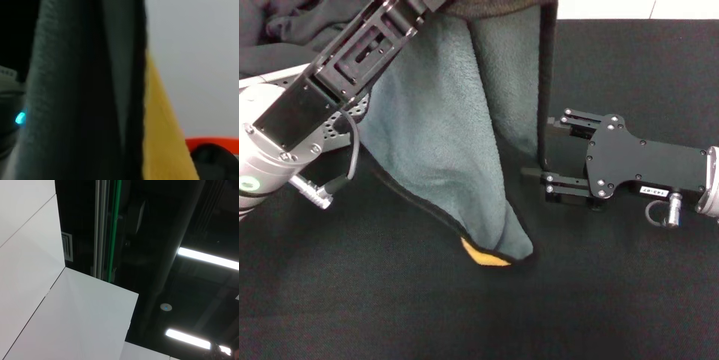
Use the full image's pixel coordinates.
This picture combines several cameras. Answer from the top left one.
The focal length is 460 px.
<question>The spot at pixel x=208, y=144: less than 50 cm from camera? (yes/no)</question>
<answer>no</answer>
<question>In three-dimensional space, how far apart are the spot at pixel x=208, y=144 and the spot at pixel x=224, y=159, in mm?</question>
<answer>My estimate is 38 mm.</answer>
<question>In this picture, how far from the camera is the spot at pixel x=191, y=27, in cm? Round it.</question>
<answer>The spot at pixel x=191, y=27 sits about 80 cm away.</answer>
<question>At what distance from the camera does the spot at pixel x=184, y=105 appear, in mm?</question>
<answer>791 mm from the camera.</answer>
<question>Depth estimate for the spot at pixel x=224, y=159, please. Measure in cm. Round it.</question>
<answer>I'd say 66 cm.</answer>
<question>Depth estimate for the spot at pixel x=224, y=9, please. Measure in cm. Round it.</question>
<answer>Approximately 82 cm.</answer>
